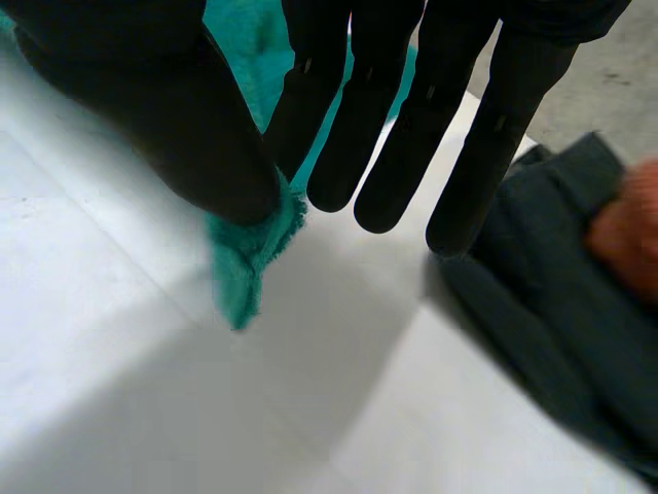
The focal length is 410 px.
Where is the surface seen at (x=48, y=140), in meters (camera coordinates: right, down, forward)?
(-0.117, -0.043, 0.169)

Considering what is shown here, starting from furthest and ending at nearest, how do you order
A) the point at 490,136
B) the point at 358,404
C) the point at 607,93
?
the point at 607,93 → the point at 358,404 → the point at 490,136

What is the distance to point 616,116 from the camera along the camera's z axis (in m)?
0.484

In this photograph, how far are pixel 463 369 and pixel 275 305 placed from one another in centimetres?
9.6

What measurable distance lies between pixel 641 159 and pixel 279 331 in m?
0.537

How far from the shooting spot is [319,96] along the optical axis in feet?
0.421

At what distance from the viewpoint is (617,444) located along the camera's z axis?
0.189m

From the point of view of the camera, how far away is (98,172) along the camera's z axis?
17.2 cm

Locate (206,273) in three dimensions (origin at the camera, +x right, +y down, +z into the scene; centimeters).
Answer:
(-4.9, 1.2, 16.7)

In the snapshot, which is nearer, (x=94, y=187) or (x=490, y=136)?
(x=490, y=136)

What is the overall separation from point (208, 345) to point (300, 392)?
0.040 meters

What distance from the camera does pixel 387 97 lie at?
0.131m

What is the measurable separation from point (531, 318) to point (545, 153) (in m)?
0.180

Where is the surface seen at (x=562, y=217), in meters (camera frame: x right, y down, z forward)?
(0.123, -0.013, 0.208)

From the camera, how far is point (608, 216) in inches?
8.17

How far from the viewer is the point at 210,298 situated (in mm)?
162

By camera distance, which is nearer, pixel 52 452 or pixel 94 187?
pixel 52 452

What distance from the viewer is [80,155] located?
172 mm

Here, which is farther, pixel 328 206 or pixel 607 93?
pixel 607 93

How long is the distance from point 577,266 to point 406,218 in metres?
0.093

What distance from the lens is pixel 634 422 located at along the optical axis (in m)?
0.180

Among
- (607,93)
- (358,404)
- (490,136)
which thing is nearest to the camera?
(490,136)
